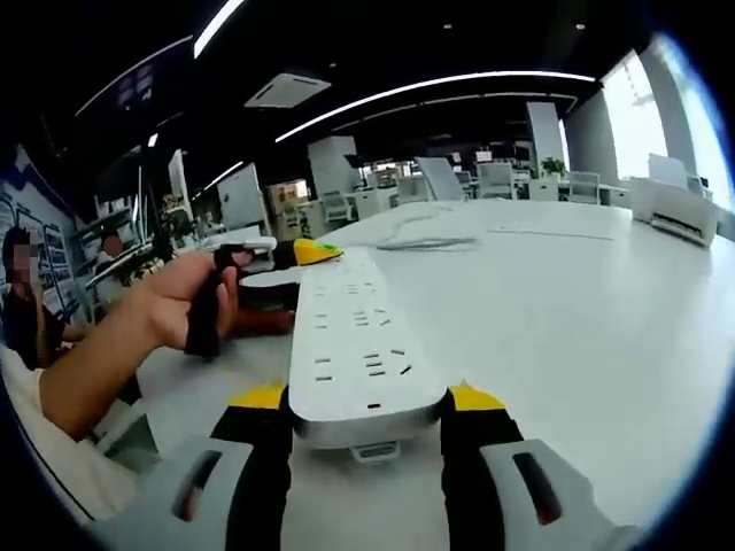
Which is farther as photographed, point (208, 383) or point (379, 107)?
point (379, 107)

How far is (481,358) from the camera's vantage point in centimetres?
15.0

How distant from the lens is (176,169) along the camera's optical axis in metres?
2.330

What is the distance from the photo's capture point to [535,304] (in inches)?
7.53

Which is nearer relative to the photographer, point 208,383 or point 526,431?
point 526,431

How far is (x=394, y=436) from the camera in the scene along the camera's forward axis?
83 mm

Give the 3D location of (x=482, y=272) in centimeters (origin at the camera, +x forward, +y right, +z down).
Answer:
(28.3, 14.7, -0.9)

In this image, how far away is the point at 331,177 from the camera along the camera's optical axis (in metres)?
6.019

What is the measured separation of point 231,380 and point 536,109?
236.84 inches

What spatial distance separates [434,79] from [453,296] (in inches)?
164.82

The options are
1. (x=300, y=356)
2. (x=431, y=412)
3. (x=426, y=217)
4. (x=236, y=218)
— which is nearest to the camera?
(x=431, y=412)

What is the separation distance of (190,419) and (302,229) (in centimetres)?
485.8

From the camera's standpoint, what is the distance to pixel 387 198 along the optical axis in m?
3.707

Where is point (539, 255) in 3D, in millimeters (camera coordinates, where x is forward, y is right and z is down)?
(301, 262, -37)

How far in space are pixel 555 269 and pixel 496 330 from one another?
17.1 centimetres

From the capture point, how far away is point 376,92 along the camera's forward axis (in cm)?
328.0

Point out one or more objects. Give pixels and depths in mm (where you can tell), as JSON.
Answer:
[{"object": "white power strip", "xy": [356, 350], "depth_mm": 115}, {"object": "white table", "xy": [597, 310]}]

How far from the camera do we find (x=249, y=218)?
90.75 inches
